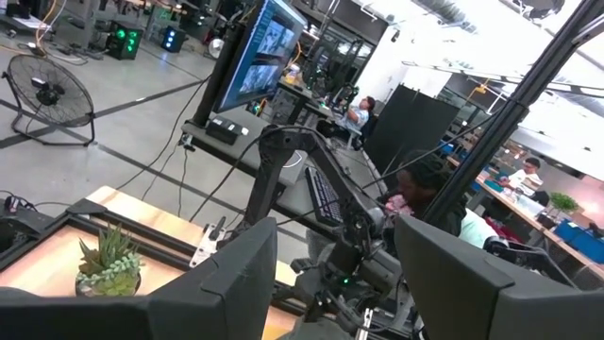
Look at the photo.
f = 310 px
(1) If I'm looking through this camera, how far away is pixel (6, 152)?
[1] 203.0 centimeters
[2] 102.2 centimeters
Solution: [1]
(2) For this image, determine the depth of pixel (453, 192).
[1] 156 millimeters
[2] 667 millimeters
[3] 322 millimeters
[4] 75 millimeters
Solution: [2]
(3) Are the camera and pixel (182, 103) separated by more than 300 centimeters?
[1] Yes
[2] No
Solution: [1]
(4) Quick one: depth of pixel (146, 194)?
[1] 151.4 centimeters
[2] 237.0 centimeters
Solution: [2]
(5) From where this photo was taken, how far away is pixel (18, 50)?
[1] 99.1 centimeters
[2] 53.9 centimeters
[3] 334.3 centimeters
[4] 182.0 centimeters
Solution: [3]
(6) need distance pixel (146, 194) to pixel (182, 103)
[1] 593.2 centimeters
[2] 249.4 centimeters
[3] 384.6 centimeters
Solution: [2]
